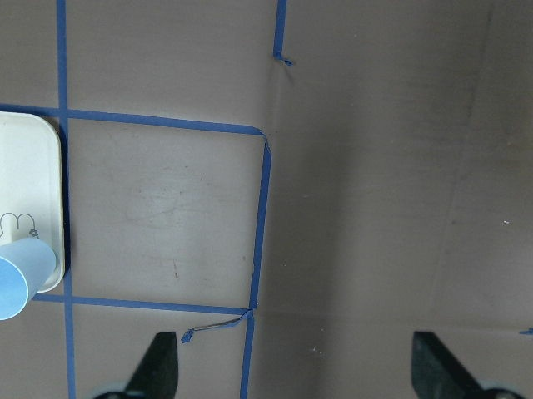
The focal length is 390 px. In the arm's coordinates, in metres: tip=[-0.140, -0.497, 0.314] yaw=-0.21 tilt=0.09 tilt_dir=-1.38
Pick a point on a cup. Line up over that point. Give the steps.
Cup: at (27, 259)
Where the gripper would land: (270, 196)
Error right in the picture ~ -0.271 m
Error up in the picture ~ -0.052 m
Picture right, in the arm's axes = (cos(yaw), sin(yaw)) = (cos(-0.21), sin(-0.21)) = (0.978, -0.208)
Picture up, in the arm's axes = (-sin(yaw), cos(yaw)) = (0.208, 0.978)
Move = error right * picture right + error up * picture up = -0.271 * (0.978, -0.208) + (-0.052) * (0.208, 0.978) = (-0.276, 0.006) m
New position = tip + move = (-0.140, -0.497) + (-0.276, 0.006) = (-0.416, -0.491) m
Length of the move = sqrt((-0.276)**2 + 0.006**2) = 0.276 m
Lined up before moving (within 0.02 m)? 0.276 >= 0.02, so no
